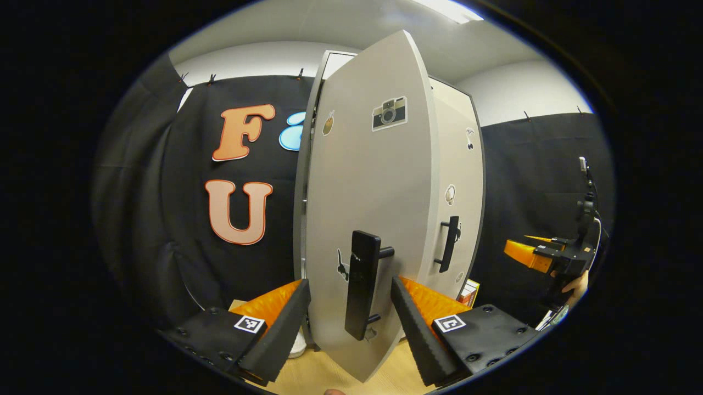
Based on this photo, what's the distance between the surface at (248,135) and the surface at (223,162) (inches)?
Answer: 7.0 in.
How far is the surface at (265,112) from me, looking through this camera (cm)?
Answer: 65.2 cm.
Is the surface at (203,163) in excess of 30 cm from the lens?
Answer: Yes.
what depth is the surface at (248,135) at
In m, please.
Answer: 0.641 m.
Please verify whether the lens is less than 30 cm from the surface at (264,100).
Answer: No.
